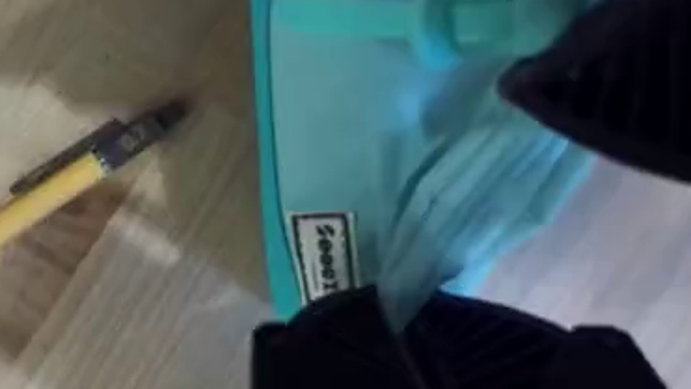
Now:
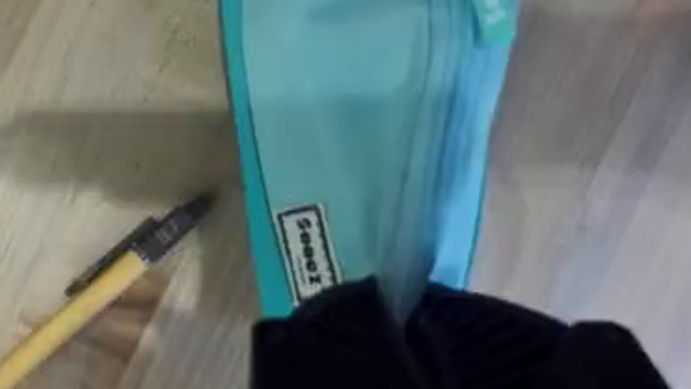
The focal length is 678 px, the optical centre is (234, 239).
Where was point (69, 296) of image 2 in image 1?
[14, 194]
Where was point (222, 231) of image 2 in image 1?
[190, 147]
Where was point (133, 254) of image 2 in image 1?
[91, 157]
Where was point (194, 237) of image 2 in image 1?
[160, 148]
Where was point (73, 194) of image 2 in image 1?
[28, 81]
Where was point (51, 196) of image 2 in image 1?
[3, 78]
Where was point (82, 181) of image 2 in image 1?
[41, 67]
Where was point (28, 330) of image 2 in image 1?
out of view
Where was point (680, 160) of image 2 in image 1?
hidden
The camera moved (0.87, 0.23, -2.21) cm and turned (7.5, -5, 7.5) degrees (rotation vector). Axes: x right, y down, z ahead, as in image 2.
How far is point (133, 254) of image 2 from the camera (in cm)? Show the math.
Match in image 1: (91, 157)
Lens distortion: small
Without the rotation = (91, 157) rotated by (-7.5, 5, -7.5) degrees = (149, 262)
Disparity in x = 149 - 133 = 16 px
Pixels from centre = 149 - 234 = -85 px
Depth = (focal length * move right - pixels from centre * move ahead) / disparity = (678 * 0.87 - (-85) * (-2.21)) / 16 = (589.86 - 187.85) / 16 = 402.01 / 16 = 25.1 cm
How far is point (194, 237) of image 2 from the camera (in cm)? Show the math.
Match in image 1: (160, 148)
Lens distortion: small
Without the rotation = (160, 148) rotated by (-7.5, 5, -7.5) degrees = (214, 244)
Disparity in x = 214 - 194 = 20 px
Pixels from centre = 214 - 234 = -20 px
Depth = (focal length * move right - pixels from centre * move ahead) / disparity = (678 * 0.87 - (-20) * (-2.21)) / 20 = (589.86 - 44.2) / 20 = 545.66 / 20 = 27.3 cm
